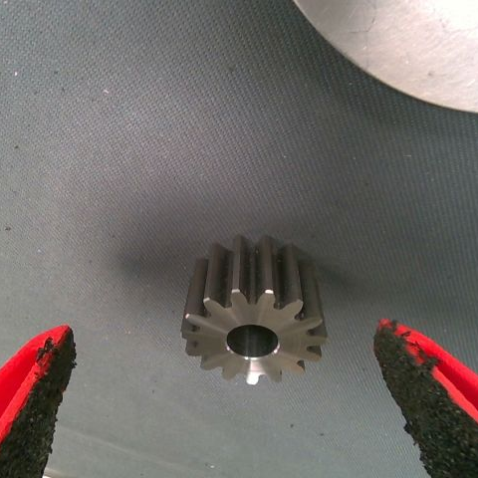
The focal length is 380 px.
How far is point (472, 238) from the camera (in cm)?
10.9
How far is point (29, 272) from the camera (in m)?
0.138
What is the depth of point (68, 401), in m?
0.187
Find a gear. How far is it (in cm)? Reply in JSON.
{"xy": [253, 323], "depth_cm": 10.5}
